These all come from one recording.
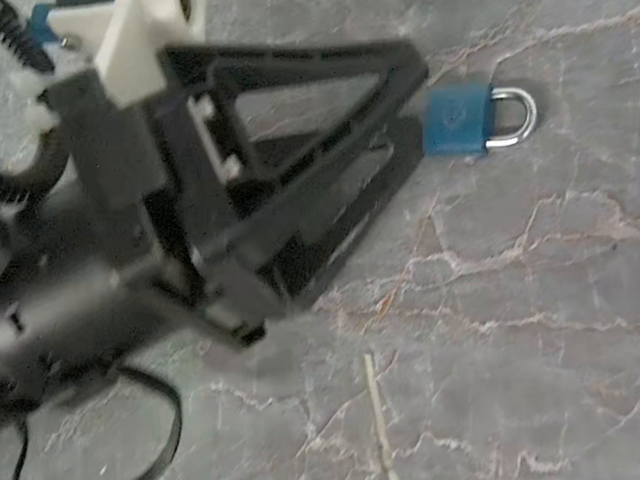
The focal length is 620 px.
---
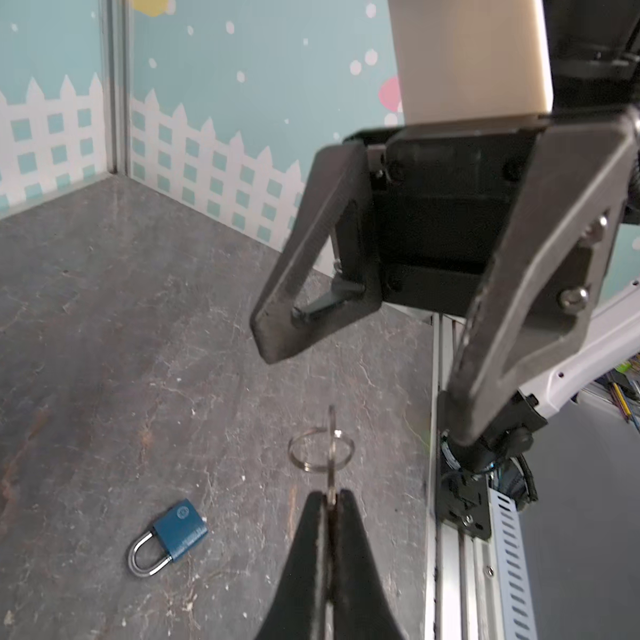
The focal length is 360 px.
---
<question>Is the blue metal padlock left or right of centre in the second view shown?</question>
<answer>Left</answer>
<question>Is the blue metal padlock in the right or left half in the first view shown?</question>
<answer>Right</answer>
